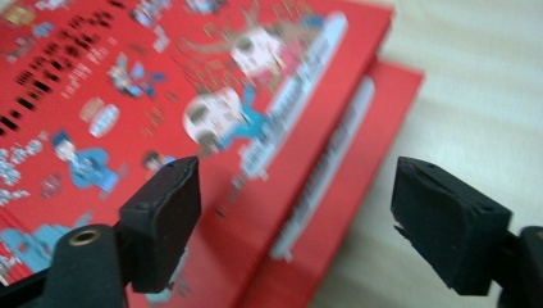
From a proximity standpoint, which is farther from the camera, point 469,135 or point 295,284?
point 469,135

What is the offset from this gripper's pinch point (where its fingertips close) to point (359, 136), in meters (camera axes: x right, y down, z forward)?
(0.028, -0.014, 0.002)

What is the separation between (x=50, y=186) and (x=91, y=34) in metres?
0.09

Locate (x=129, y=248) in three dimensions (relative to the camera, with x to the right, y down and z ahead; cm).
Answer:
(-3.1, 2.1, 6.1)

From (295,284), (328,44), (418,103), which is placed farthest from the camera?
(418,103)

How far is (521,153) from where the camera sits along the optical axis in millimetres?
127

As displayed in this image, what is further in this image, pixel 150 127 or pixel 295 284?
pixel 150 127

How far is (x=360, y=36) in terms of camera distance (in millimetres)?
120

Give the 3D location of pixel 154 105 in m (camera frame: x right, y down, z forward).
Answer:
(-0.054, -0.022, 0.129)

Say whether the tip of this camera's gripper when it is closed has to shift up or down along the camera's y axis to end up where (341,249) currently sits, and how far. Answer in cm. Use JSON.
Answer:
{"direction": "down", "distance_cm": 3.6}

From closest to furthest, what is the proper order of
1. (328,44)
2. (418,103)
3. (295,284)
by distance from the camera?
(295,284), (328,44), (418,103)

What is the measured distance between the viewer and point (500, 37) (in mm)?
154

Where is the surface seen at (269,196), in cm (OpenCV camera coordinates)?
(-0.1, 1.6, 10.4)

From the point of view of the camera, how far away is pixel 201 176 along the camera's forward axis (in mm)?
112

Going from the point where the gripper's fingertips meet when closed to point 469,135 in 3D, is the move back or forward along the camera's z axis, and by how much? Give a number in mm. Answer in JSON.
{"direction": "forward", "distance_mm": 22}

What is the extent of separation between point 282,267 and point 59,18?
0.20 m

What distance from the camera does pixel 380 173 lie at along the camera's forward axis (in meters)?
0.14

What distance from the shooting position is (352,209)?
105 mm

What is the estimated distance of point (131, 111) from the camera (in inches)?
5.15

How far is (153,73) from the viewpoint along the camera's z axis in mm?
138

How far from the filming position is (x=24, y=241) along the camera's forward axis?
11.4 centimetres

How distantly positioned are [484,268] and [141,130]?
129 millimetres

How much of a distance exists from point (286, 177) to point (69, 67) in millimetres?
137

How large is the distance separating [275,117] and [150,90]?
65mm

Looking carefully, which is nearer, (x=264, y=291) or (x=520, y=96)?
(x=264, y=291)

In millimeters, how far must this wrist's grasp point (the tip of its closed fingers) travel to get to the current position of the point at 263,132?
19

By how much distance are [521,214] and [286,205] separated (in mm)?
101
